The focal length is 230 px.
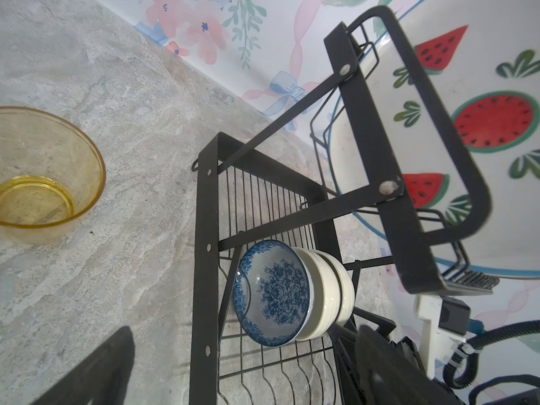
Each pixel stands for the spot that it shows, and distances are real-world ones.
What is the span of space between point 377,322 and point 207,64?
0.53 metres

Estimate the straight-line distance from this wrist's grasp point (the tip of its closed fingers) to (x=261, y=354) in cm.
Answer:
27.2

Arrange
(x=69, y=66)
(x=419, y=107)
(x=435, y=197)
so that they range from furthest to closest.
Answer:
1. (x=69, y=66)
2. (x=419, y=107)
3. (x=435, y=197)

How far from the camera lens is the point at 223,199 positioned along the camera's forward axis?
0.37 m

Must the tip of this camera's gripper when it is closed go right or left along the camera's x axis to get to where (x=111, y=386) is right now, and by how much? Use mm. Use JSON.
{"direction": "left", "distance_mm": 44}

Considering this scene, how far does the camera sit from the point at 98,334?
195mm

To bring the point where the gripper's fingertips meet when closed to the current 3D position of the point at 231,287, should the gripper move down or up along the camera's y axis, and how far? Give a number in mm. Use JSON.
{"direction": "down", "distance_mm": 27}

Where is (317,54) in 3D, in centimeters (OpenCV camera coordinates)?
(9.3, -28.1, 48.5)

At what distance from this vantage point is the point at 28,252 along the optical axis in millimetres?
179

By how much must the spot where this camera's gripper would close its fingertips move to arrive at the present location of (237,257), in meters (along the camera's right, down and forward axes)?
(-0.023, -0.001, 0.134)

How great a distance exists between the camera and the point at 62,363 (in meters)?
0.17

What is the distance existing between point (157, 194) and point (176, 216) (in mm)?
36

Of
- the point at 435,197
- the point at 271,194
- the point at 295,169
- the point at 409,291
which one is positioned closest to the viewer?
the point at 409,291

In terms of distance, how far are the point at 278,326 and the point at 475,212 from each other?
0.24 m

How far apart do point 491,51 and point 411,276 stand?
0.533 feet

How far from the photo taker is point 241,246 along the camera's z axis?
0.23 metres

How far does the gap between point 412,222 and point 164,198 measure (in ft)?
0.89

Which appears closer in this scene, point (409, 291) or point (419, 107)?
point (409, 291)

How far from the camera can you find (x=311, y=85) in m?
0.55

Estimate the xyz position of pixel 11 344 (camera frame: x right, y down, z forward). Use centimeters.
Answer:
(-20.4, 10.5, 15.4)

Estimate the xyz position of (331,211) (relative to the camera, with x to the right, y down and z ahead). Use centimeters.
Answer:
(4.1, 0.6, 16.2)

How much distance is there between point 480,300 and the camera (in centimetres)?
65.4

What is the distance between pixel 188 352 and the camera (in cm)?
25.0

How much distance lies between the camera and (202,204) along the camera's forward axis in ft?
0.94

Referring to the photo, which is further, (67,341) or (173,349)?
(173,349)

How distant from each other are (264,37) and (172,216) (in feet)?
1.18

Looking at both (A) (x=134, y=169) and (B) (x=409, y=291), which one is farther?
(A) (x=134, y=169)
